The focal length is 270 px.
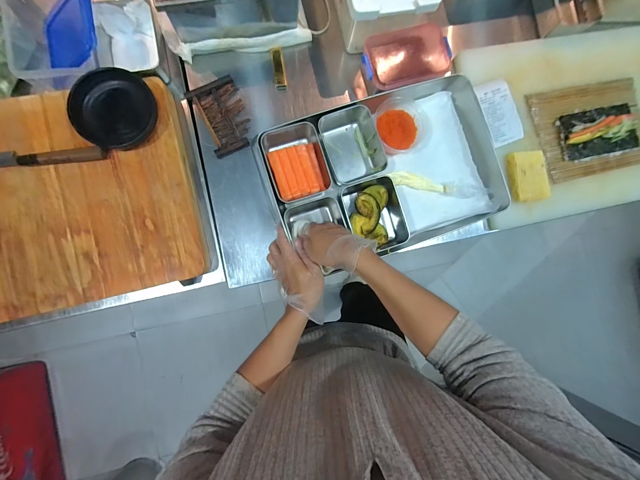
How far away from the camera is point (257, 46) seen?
554mm

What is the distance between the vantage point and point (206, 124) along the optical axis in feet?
1.78

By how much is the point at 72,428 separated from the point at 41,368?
0.30 metres

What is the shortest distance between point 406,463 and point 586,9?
0.93 m

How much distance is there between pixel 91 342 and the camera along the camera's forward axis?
4.168 ft

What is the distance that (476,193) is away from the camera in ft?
1.89

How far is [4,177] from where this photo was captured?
474mm

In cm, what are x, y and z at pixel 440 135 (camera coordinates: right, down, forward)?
(25.6, -22.2, 58.2)

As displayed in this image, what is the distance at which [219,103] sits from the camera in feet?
1.80

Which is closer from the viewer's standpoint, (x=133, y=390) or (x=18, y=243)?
(x=18, y=243)

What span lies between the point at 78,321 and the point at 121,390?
0.38 metres

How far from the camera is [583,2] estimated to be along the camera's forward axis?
59.8 centimetres

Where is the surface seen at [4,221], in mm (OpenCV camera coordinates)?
(-543, -31, 472)

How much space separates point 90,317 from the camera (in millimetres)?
1271

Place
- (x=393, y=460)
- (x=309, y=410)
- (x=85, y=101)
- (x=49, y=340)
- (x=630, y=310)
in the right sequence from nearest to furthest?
(x=393, y=460) < (x=309, y=410) < (x=85, y=101) < (x=49, y=340) < (x=630, y=310)

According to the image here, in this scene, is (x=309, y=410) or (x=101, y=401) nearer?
(x=309, y=410)

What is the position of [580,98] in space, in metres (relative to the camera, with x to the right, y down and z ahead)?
(0.576, -0.313, 0.607)

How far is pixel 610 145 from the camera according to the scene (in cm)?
59.8

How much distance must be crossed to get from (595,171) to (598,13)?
330 mm

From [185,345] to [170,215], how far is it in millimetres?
1066

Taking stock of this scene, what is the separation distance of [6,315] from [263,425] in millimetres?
498

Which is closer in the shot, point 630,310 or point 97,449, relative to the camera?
point 97,449

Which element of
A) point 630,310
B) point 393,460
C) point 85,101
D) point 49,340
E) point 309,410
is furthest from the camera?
point 630,310
